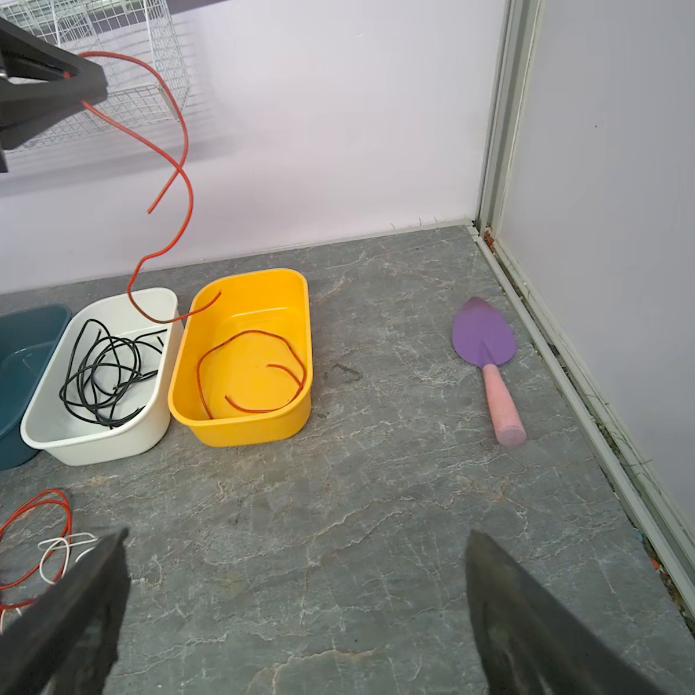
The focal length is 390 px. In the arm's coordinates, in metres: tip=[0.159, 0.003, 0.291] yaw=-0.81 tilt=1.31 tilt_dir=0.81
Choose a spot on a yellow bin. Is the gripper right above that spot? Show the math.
Yellow bin: pixel (252, 370)
Going straight down, the gripper lands: below the picture
Error right in the picture ≈ -0.102 m
Error up in the picture ≈ 0.322 m
Picture right, in the arm's axes = (cos(yaw), sin(yaw)) = (cos(-0.81), sin(-0.81)) = (0.689, -0.724)
Picture up, in the arm's axes = (-sin(yaw), cos(yaw)) = (0.724, 0.689)
Move = error right * picture right + error up * picture up = -0.102 * (0.689, -0.724) + 0.322 * (0.724, 0.689) = (0.163, 0.296) m
Goal = tip + move = (0.159, 0.003) + (0.163, 0.296) = (0.322, 0.299) m
Length of the move = sqrt(0.163^2 + 0.296^2) = 0.338 m
Lined up (within 0.02 m)? 0.338 >= 0.02, so no
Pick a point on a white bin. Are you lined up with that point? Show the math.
White bin: pixel (82, 442)
Going straight down, the gripper lands: below the picture
Error right in the picture ≈ -0.268 m
Error up in the picture ≈ 0.204 m
Picture right, in the arm's axes = (cos(yaw), sin(yaw)) = (cos(-0.81), sin(-0.81)) = (0.689, -0.724)
Picture up, in the arm's axes = (-sin(yaw), cos(yaw)) = (0.724, 0.689)
Move = error right * picture right + error up * picture up = -0.268 * (0.689, -0.724) + 0.204 * (0.724, 0.689) = (-0.037, 0.335) m
Goal = tip + move = (0.159, 0.003) + (-0.037, 0.335) = (0.122, 0.338) m
Length of the move = sqrt((-0.037)^2 + 0.335^2) = 0.337 m
Lined up (within 0.02 m)? 0.337 >= 0.02, so no
